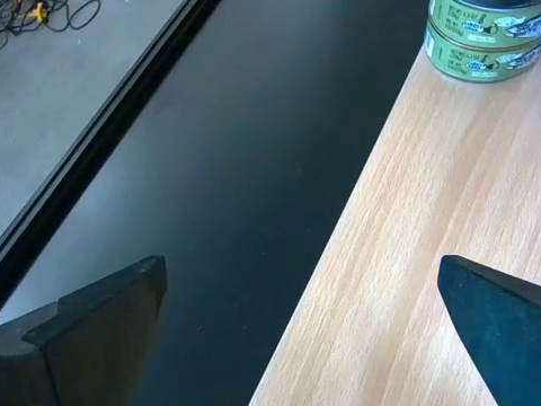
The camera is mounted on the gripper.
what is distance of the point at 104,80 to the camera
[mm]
~1827 mm
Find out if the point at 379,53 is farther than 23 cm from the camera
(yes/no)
Yes
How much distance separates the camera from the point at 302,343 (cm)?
~22.4 cm
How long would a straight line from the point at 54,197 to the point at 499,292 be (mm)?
~396 mm
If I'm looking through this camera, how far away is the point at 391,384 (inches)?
~8.0 in
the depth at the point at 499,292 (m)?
~0.082 m
